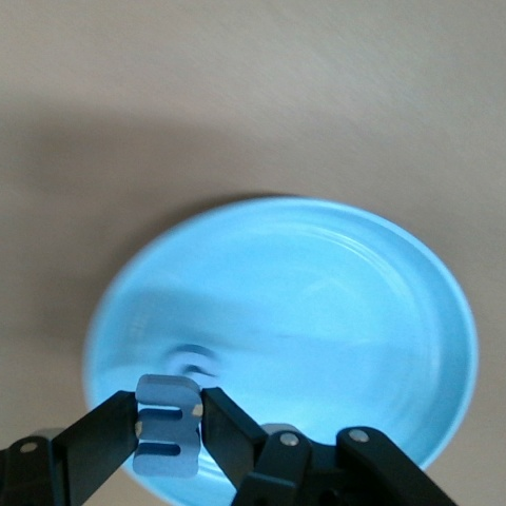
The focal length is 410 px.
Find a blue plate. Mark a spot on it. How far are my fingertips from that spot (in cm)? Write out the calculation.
Where the fingertips would meet: pixel (169, 403), depth ≈ 16.4 cm
Blue plate: pixel (307, 306), depth ≈ 21.6 cm
Ahead = object depth - fingertip depth = 21.6 - 16.4 = 5.2 cm
Right of the fingertips ≈ 6.9 cm
Down from the fingertips ≈ -3.2 cm
Total distance = sqrt(ahead^2 + right^2 + down^2) = sqrt(5.2^2 + 6.9^2 + (-3.2)^2) = 9.2 cm
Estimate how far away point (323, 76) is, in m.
0.184
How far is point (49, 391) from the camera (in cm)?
24.0
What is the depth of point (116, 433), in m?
0.131
